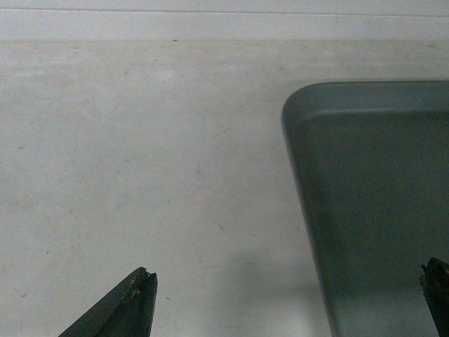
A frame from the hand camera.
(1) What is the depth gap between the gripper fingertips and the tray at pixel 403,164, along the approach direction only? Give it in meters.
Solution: 0.098
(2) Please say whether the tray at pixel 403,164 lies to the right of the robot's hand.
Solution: yes
